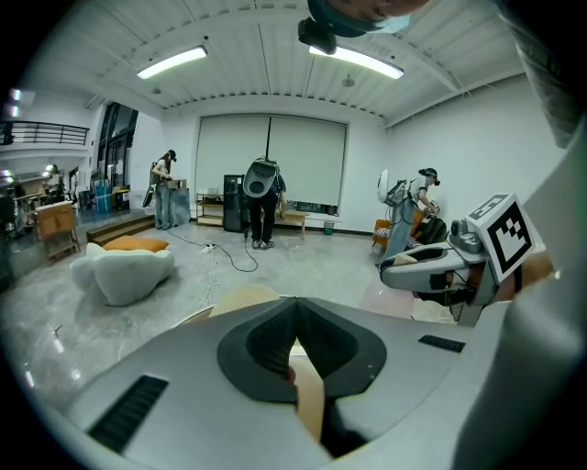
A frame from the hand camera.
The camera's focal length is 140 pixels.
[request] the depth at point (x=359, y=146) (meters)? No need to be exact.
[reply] 2.7 m
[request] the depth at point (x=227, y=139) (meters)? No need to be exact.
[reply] 2.8 m
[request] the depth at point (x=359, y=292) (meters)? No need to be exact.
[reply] 1.3 m
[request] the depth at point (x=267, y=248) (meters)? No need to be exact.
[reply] 2.0 m
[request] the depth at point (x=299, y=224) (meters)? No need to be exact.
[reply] 2.8 m
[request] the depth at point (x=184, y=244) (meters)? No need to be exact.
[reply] 1.6 m
